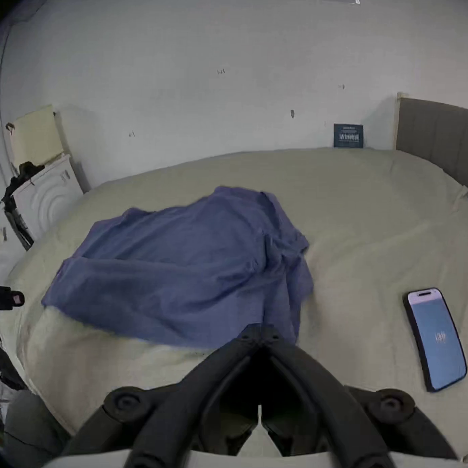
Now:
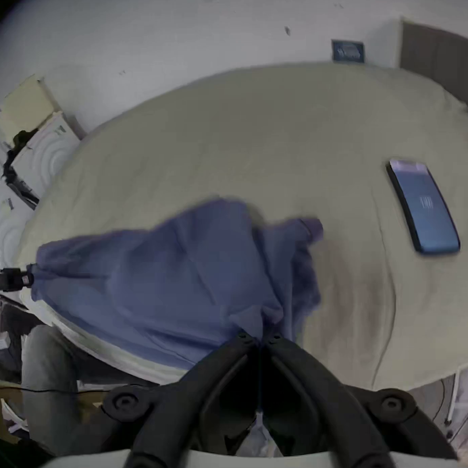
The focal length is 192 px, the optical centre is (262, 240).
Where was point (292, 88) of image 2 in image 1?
[319, 204]
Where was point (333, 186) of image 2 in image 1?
[368, 357]
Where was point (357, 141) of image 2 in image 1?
[390, 292]
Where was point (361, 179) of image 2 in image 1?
[393, 345]
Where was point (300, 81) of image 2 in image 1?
[325, 192]
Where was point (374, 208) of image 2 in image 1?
[402, 377]
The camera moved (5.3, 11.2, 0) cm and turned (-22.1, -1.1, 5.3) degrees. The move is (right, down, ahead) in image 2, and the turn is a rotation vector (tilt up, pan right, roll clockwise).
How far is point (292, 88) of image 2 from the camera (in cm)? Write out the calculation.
Same point in image 1: (319, 204)
Lens distortion: too large to triangulate
Depth ~ 36.8 cm
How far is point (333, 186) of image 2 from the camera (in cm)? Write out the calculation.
Same point in image 1: (368, 357)
Lens distortion: too large to triangulate
Depth ~ 20.9 cm
